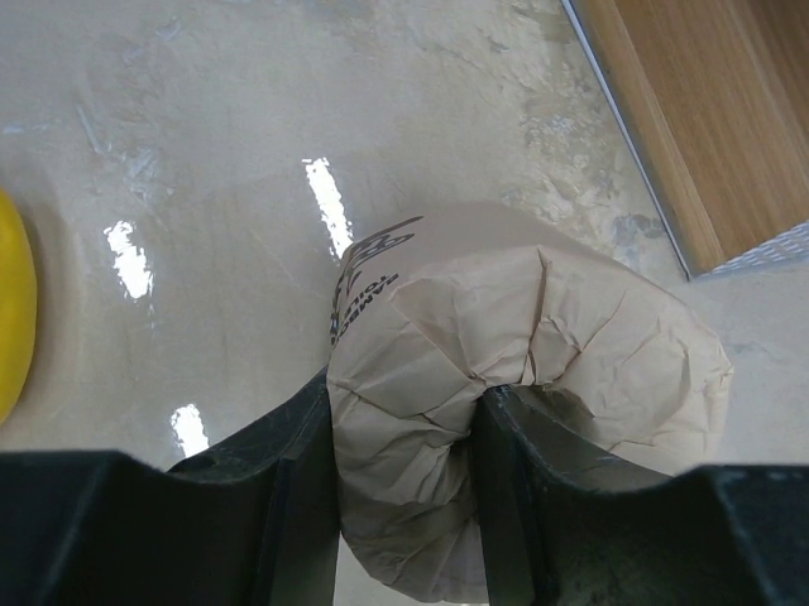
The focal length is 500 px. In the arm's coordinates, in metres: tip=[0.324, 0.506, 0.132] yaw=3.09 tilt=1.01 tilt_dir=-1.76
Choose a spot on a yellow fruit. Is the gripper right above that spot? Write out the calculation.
Yellow fruit: pixel (18, 280)
Going straight down, the gripper lands at: (409, 370)
Gap right in the image ≈ -0.147 m
Gap up in the image ≈ 0.035 m
Image right, in the arm's axes = (cos(yaw), sin(yaw)) = (cos(3.09), sin(3.09)) = (-0.999, 0.052)
Image up, in the arm's axes = (-sin(yaw), cos(yaw)) = (-0.052, -0.999)
Move = gap right * image right + gap up * image up = -0.147 * (-0.999, 0.052) + 0.035 * (-0.052, -0.999) = (0.145, -0.043) m
Goal = tip + move = (0.324, 0.506) + (0.145, -0.043) = (0.469, 0.463) m
Distance to move = sqrt(0.145^2 + (-0.043)^2) = 0.151 m
Lined up (within 0.02 m)? 0.151 >= 0.02, so no
